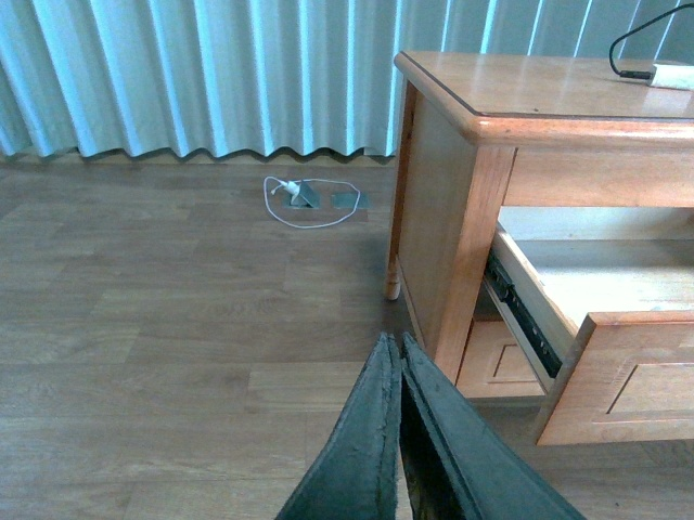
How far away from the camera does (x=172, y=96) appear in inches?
58.11

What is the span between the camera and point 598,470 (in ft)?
2.120

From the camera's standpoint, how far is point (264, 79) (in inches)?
57.68

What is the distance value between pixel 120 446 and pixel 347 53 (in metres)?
1.308

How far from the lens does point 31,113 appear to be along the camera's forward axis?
1.489 m

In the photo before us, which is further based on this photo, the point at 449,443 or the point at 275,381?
the point at 275,381

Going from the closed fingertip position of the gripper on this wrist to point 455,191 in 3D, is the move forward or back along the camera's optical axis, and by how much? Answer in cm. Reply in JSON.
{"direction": "forward", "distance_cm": 36.3}

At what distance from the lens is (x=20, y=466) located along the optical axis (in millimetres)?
631

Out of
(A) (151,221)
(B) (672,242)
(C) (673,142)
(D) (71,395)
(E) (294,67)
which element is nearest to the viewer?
(C) (673,142)

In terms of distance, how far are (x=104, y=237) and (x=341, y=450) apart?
4.222 feet

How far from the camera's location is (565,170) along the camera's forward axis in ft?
1.365

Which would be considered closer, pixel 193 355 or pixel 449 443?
pixel 449 443

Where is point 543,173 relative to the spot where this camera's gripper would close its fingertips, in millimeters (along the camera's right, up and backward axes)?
(180, 108, -314)

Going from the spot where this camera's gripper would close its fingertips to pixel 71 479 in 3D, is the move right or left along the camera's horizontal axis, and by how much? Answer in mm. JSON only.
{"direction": "left", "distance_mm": 406}

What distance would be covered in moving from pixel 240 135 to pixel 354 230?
25.99 inches

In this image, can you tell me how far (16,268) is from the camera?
1041 mm

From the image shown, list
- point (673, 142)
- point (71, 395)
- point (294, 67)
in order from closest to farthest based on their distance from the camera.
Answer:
1. point (673, 142)
2. point (71, 395)
3. point (294, 67)

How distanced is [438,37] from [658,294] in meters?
1.208

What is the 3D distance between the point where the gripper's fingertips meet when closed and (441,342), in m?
0.459

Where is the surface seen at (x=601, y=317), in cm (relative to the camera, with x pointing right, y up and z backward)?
(17.4, -3.5, -29.3)

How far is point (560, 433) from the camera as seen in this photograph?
0.363m

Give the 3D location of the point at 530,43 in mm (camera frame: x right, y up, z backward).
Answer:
(612, 739, -1424)

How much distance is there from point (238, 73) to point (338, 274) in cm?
86.1

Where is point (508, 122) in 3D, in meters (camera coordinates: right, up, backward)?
(0.140, 0.125, -0.374)

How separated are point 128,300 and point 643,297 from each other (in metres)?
0.950

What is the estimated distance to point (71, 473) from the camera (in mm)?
622

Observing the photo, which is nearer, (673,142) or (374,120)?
(673,142)
